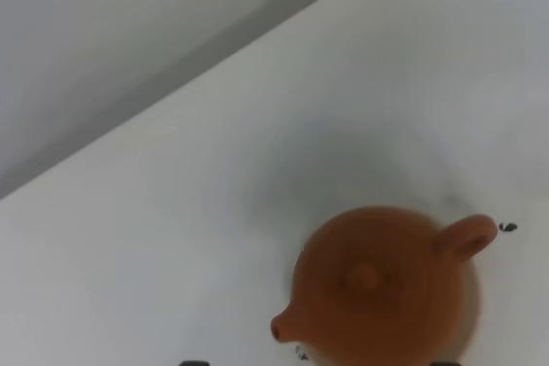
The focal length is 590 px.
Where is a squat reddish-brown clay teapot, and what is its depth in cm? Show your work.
Position in the image: (382, 289)
Edge pixels: (304, 246), (461, 311)
Size in pixels = sqrt((461 - 304)^2 + (311 - 246)^2) = 170 px
Physical size ≈ 10.3 cm
Depth = focal length * physical size / size in pixels = 590 * 10.3 / 170 = 35.7 cm
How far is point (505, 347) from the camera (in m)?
0.331
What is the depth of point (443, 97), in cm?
39.0
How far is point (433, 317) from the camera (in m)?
0.343
